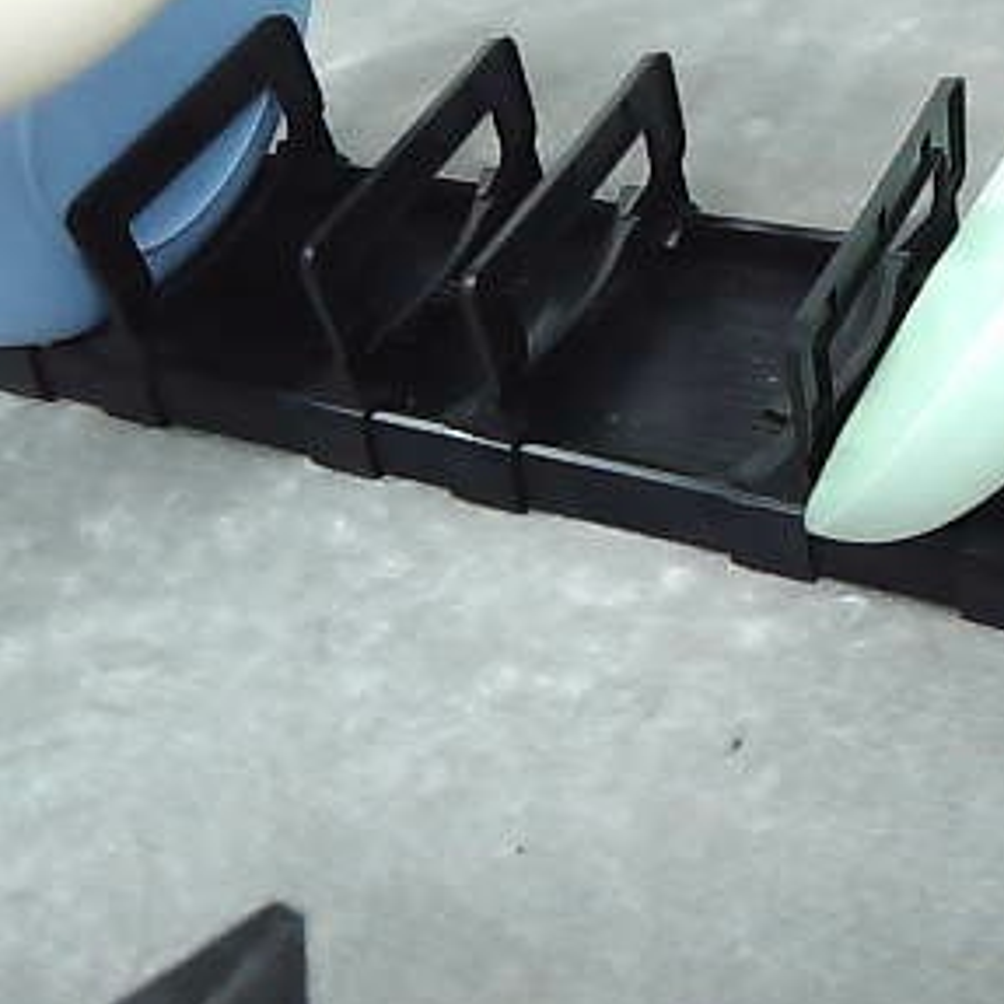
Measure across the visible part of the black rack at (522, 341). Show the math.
True size ~ 12.5 cm
Opposite edges: (539, 508), (647, 56)
Apparent size = sqrt((647 - 539)**2 + (508 - 56)**2) = 465 px
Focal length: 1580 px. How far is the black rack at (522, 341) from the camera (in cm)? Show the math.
Distance from the camera = focal length * true size / apparent size = 1580 * 12.5 / 465 = 42.5 cm
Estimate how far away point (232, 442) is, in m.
0.475
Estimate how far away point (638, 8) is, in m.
0.594
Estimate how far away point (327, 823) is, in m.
0.377
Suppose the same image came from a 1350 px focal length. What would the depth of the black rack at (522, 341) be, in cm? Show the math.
Distance from the camera = focal length * true size / apparent size = 1350 * 12.5 / 465 = 36.3 cm
